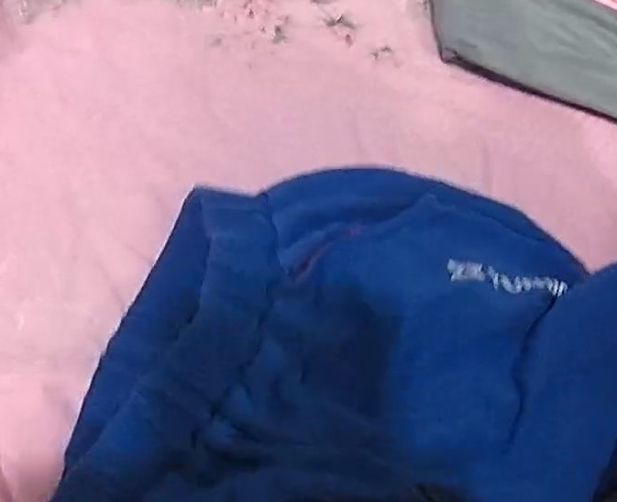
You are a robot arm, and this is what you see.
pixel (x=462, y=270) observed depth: 291 mm
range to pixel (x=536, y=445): 256 mm
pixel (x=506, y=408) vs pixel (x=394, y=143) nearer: pixel (x=506, y=408)
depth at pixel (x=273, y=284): 268 mm
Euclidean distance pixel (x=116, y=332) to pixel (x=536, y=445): 215 mm
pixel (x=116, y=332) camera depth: 250 mm
